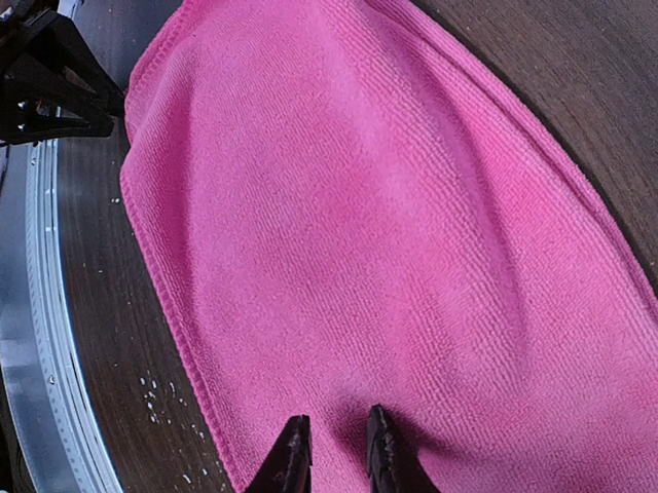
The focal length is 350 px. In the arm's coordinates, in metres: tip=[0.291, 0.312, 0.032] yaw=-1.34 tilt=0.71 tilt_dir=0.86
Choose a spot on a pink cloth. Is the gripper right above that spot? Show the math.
Pink cloth: at (366, 230)
Where the gripper would land: (345, 426)
Error right in the image ≈ 0.009 m
Error up in the image ≈ 0.059 m
Image right, in the arm's axes = (cos(yaw), sin(yaw)) = (cos(-1.34), sin(-1.34)) = (0.229, -0.973)
Image up, in the arm's axes = (-sin(yaw), cos(yaw)) = (0.973, 0.229)
Move = error right * image right + error up * image up = 0.009 * (0.229, -0.973) + 0.059 * (0.973, 0.229) = (0.059, 0.005) m
Goal = tip + move = (0.291, 0.312) + (0.059, 0.005) = (0.350, 0.317) m
Length of the move = sqrt(0.059^2 + 0.005^2) = 0.059 m
Lined up (within 0.02 m)? 0.059 >= 0.02, so no
